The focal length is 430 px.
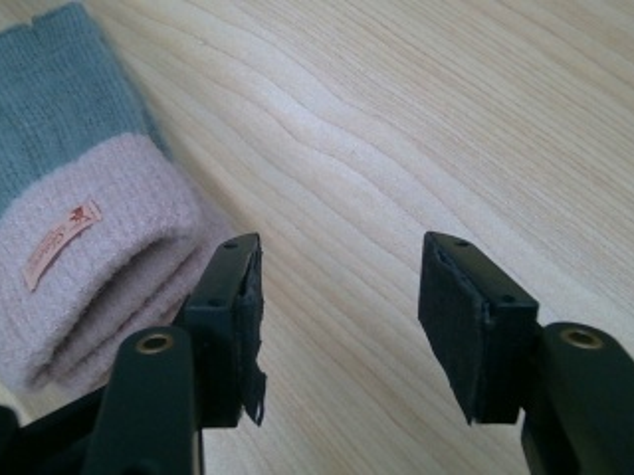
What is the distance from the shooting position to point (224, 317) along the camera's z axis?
7.1 cm

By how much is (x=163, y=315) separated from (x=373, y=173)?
0.322ft

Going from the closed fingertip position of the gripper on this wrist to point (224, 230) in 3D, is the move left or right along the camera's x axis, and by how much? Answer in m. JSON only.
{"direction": "left", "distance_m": 0.042}

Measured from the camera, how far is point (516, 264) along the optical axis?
0.536 ft

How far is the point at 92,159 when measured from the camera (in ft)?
0.469

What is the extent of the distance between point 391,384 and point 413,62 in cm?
13.9

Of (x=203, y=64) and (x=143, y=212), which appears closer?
(x=143, y=212)

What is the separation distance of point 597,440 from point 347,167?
0.139 meters

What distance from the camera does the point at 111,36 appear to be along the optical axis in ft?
0.672

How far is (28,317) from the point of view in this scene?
12.5 cm

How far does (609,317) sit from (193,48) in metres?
0.206

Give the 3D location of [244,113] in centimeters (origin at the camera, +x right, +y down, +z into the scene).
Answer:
(-3.2, -5.4, 18.8)

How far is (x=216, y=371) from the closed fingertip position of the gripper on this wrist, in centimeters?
4.9

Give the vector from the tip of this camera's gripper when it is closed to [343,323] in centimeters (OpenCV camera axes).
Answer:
(0.4, 2.5, 4.6)

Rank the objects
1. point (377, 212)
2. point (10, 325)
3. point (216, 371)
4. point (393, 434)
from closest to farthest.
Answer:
1. point (216, 371)
2. point (10, 325)
3. point (393, 434)
4. point (377, 212)

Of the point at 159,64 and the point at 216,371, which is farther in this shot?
the point at 159,64

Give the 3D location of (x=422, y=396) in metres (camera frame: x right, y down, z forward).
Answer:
(0.037, 0.055, 0.149)

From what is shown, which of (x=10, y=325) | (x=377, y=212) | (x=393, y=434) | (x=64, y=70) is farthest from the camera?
(x=64, y=70)

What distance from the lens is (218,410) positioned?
7.3cm

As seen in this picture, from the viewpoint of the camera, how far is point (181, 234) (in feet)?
0.454

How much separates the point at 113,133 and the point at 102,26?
69 millimetres

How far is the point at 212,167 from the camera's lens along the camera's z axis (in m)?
0.180

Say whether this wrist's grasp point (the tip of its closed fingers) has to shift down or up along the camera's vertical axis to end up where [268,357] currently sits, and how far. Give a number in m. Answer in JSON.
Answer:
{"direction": "down", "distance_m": 0.037}

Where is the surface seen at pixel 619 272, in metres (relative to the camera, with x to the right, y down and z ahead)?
(0.112, 0.013, 0.161)

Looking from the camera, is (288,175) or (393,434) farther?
(288,175)

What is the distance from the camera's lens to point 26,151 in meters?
0.176

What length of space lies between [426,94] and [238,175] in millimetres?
89
